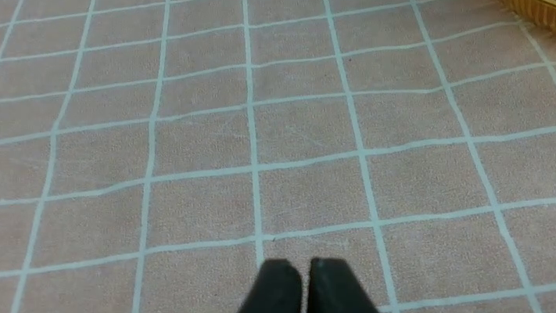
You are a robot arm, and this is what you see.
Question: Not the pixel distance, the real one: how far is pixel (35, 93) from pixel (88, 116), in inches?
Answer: 1.6in

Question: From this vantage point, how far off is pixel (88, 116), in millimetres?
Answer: 358mm

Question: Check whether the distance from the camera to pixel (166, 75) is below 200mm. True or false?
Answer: false

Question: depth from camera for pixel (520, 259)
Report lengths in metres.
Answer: 0.264m

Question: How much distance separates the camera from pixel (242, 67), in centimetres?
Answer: 37.2cm

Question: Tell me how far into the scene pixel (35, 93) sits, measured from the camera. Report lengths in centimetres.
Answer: 37.8cm

